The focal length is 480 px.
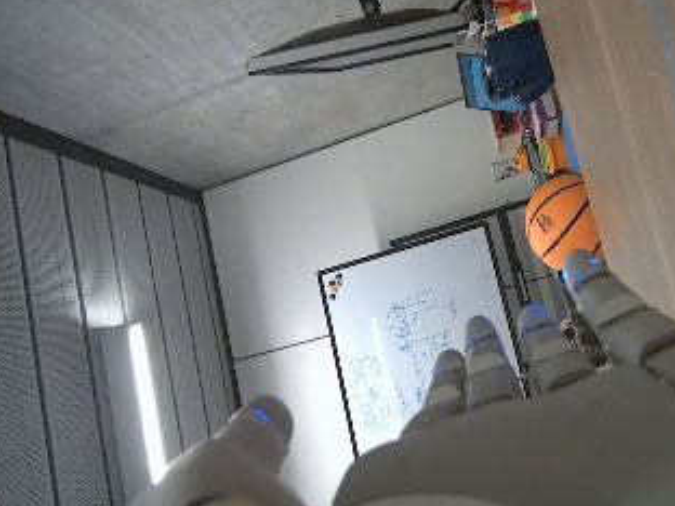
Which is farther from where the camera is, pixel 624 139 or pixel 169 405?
pixel 169 405

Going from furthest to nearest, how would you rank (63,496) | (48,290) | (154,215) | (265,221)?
(265,221) → (154,215) → (48,290) → (63,496)

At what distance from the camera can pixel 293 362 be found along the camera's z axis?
2401 millimetres

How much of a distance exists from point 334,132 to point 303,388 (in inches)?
45.66

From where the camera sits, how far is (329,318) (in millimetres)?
2133

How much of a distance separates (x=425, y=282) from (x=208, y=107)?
1.069 m

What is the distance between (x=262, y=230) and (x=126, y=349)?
36.21 inches

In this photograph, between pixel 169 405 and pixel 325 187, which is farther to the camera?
pixel 325 187

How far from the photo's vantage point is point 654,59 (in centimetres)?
26.6

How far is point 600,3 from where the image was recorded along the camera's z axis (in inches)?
13.13

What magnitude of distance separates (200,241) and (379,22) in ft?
6.420

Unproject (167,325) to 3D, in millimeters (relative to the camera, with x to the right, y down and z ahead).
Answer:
(-728, 299, 2180)

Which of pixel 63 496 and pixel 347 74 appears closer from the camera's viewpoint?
pixel 63 496

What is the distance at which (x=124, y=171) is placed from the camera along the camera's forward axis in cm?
222.6

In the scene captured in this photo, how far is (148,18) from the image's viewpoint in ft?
4.833

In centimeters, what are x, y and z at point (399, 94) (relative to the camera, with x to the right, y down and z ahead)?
(28.5, -64.2, 214.8)

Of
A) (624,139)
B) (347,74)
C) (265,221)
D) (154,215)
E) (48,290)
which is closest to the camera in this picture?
(624,139)

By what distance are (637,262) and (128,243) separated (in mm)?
2066

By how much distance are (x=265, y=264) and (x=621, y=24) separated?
2297mm

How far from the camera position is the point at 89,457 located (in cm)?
167.0

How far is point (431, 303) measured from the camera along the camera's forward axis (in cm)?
196.3

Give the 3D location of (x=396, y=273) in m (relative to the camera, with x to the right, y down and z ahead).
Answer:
(0.264, 0.086, 2.036)

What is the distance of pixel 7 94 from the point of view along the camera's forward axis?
5.520 ft
